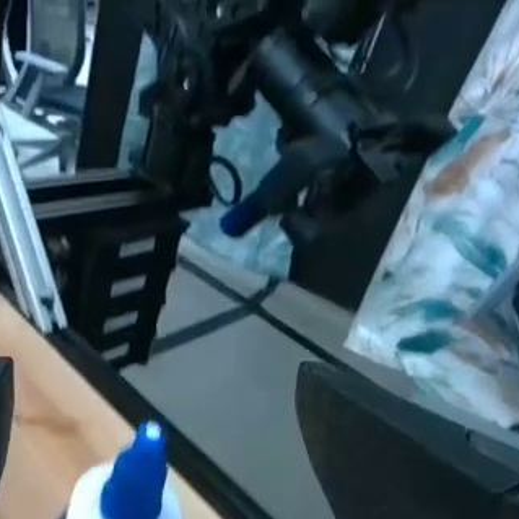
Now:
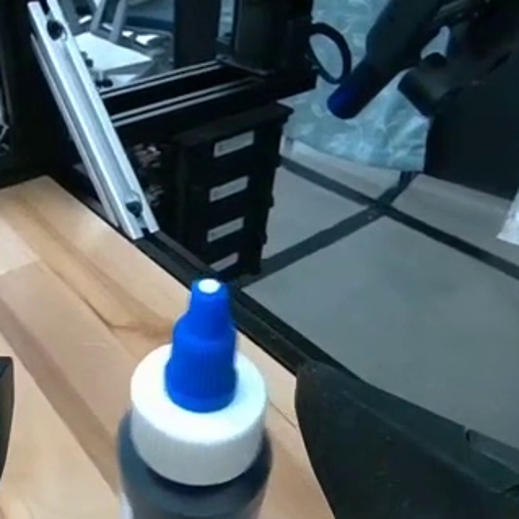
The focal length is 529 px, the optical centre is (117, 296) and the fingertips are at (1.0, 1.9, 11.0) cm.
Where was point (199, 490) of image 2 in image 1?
out of view
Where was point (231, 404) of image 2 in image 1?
out of view
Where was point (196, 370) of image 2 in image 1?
[130, 499]
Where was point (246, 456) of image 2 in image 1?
out of view
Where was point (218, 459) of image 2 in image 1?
out of view
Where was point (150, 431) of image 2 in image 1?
out of view
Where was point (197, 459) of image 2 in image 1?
out of view
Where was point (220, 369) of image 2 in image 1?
[150, 501]
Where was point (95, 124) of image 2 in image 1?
[19, 218]
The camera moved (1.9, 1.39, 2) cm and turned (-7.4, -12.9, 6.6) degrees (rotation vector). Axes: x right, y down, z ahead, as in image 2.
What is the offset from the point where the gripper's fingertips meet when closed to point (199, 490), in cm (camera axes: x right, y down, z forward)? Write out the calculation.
In image 1: out of view, so can't triangulate
Estimated depth ≈ 10.6 cm
Right of the camera = (x − centre x) × depth / focal length = (199 − 117) × 10.6 / 529 = 1.6 cm
Down from the camera = (y − centre y) × depth / focal length = (490 − 296) × 10.6 / 529 = 3.9 cm
From the fingertips = (right, down, depth) − fingertips = (1.6, 3.9, 10.6) − (1.0, 1.9, 11.0) = (0.6, 2.0, -0.4) cm
Between the fingers? maybe
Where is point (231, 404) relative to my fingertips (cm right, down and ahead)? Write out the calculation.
In image 1: out of view, so can't triangulate
Estimated depth ≈ 10.0 cm
Right of the camera = (x − centre x) × depth / focal length = (231 − 117) × 10.0 / 529 = 2.2 cm
Down from the camera = (y − centre y) × depth / focal length = (404 − 296) × 10.0 / 529 = 2.0 cm
From the fingertips = (right, down, depth) − fingertips = (2.2, 2.0, 10.0) − (1.0, 1.9, 11.0) = (1.2, 0.1, -1.0) cm
Between the fingers? yes
